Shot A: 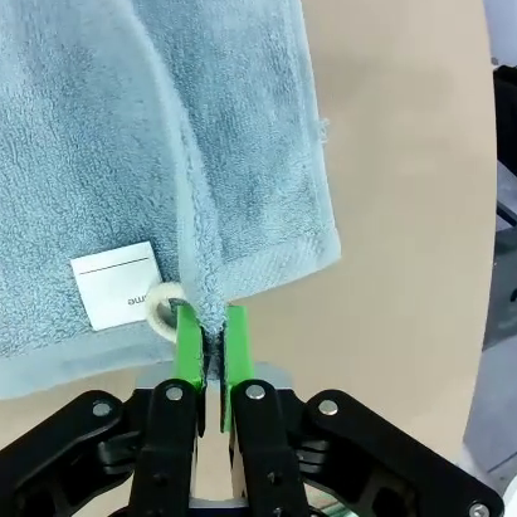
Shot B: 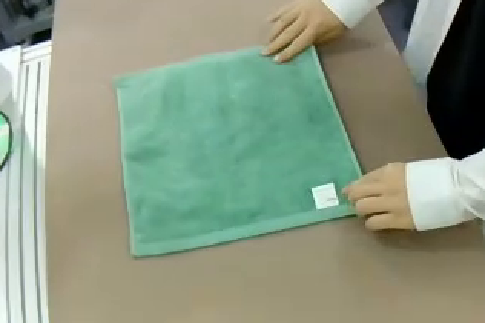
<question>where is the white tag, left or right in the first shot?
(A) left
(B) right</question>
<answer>(A) left</answer>
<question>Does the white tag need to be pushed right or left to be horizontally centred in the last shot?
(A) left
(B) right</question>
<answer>(A) left</answer>
